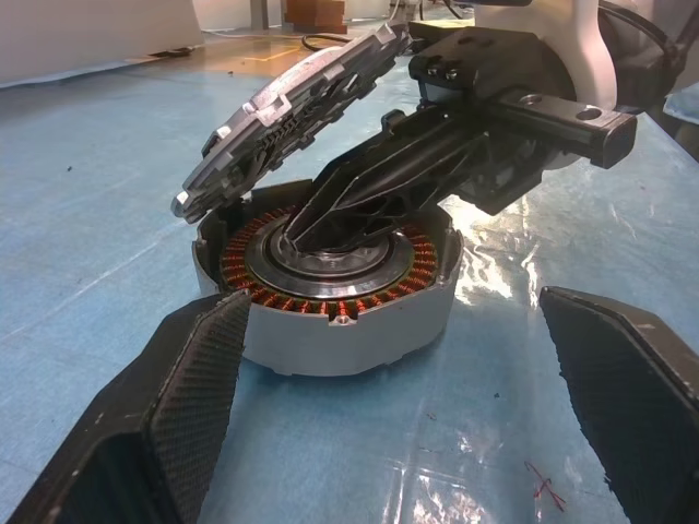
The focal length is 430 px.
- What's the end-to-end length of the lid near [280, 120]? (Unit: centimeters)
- Somewhere around 9 cm.
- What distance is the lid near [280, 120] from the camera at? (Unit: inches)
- Its depth is about 5 in.
